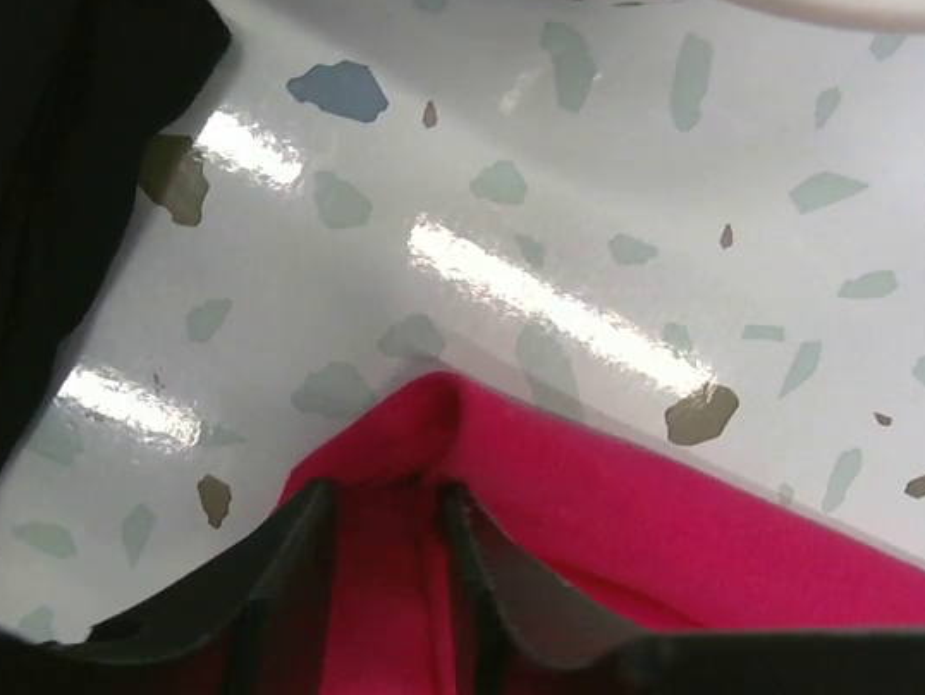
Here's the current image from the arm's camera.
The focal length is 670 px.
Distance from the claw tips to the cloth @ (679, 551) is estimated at 3 inches.
